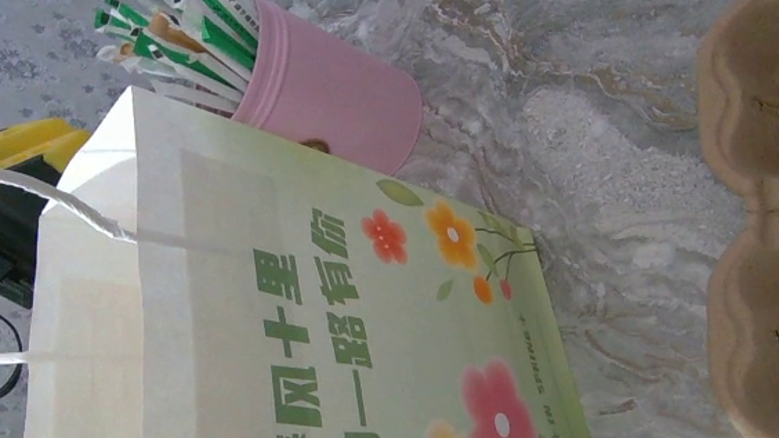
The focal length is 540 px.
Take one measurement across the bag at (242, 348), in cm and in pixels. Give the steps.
Actual span ≈ 28.3 cm
Opposite edges: (31, 348), (561, 348)
Apparent span = 561 − 31 = 530 px
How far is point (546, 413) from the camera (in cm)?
30.1
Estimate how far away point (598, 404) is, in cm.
32.8
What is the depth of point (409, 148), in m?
0.469
